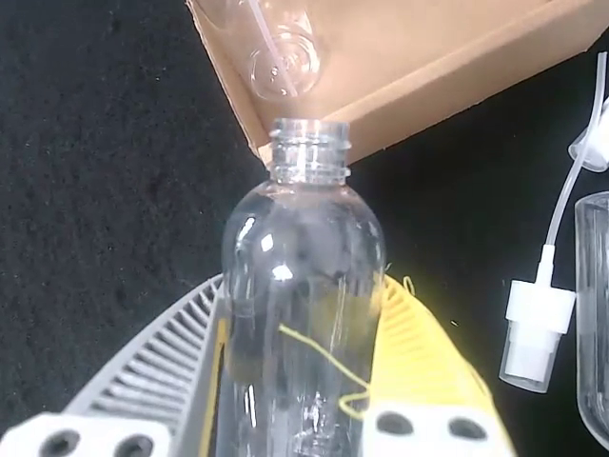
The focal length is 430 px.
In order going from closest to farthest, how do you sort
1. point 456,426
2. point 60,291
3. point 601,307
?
point 456,426
point 601,307
point 60,291

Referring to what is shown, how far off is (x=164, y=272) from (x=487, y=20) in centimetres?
21.5

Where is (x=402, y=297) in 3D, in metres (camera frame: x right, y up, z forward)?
(0.029, -0.020, 0.116)

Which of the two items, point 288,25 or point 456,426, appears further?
point 288,25

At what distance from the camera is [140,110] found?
263 millimetres

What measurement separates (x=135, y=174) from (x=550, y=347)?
225 millimetres

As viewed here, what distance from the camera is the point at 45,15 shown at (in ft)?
0.967

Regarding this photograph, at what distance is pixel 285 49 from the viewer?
245 millimetres

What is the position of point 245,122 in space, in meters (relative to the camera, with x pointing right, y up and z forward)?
(-0.021, 0.042, 0.182)

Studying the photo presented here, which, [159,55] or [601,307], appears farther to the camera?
[159,55]

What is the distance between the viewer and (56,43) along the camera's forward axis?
28.9cm

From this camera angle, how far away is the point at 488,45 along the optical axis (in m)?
0.156

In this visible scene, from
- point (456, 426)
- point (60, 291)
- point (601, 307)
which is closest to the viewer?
point (456, 426)

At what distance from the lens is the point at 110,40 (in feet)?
0.916

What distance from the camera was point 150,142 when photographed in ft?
0.841

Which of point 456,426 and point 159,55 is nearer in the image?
point 456,426

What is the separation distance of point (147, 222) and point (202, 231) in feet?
0.114

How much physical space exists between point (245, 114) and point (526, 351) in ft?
0.510

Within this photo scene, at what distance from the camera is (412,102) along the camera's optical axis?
0.174m

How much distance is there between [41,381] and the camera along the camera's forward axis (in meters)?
0.239

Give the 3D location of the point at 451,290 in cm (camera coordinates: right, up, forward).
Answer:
(7.2, -3.1, 19.9)

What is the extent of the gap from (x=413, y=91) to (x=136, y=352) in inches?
5.12

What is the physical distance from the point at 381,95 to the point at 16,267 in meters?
0.233
